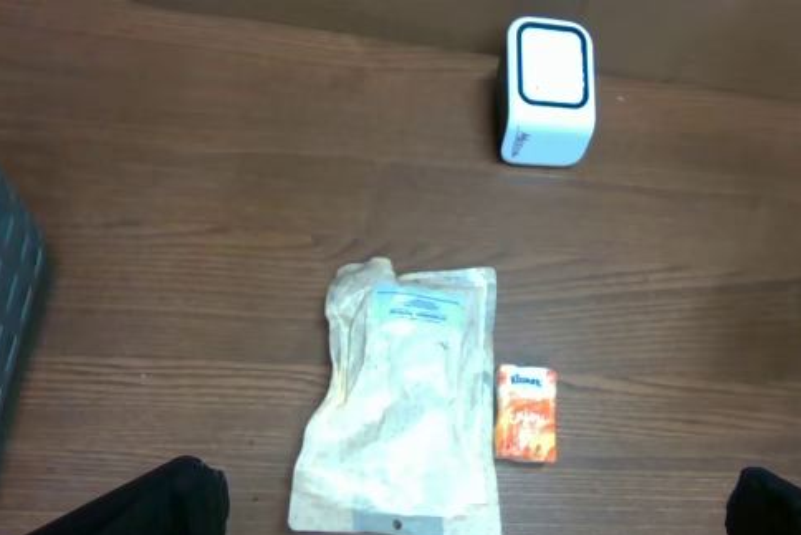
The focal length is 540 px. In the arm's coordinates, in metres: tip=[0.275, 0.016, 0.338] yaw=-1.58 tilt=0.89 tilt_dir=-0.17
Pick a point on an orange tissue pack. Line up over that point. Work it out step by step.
Orange tissue pack: pixel (527, 383)
Spot straight below the gripper: (377, 524)
Error right in the picture ≈ 0.113 m
Error up in the picture ≈ 0.110 m
Picture right, in the arm's axes = (cos(yaw), sin(yaw)) = (cos(-1.58), sin(-1.58)) = (-0.009, -1.000)
Picture up, in the arm's axes = (-sin(yaw), cos(yaw)) = (1.000, -0.009)
Move = error right × picture right + error up × picture up = 0.113 × (-0.009, -1.000) + 0.110 × (1.000, -0.009) = (0.109, -0.114) m
Goal = tip + move = (0.275, 0.016) + (0.109, -0.114) = (0.384, -0.098) m
Length of the move = √(0.109² + (-0.114)²) = 0.158 m
Lined up before moving (within 0.02 m)? 0.158 ≥ 0.02, so no
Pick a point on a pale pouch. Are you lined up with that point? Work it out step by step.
Pale pouch: pixel (394, 472)
Spot straight below the gripper: (377, 524)
Error right in the picture ≈ 0.010 m
Error up in the picture ≈ 0.036 m
Picture right, in the arm's axes = (cos(yaw), sin(yaw)) = (cos(-1.58), sin(-1.58)) = (-0.009, -1.000)
Picture up, in the arm's axes = (-sin(yaw), cos(yaw)) = (1.000, -0.009)
Move = error right × picture right + error up × picture up = 0.010 × (-0.009, -1.000) + 0.036 × (1.000, -0.009) = (0.036, -0.010) m
Goal = tip + move = (0.275, 0.016) + (0.036, -0.010) = (0.311, 0.006) m
Length of the move = √(0.036² + (-0.010)²) = 0.037 m
Lined up (within 0.02 m)? 0.037 ≥ 0.02, so no
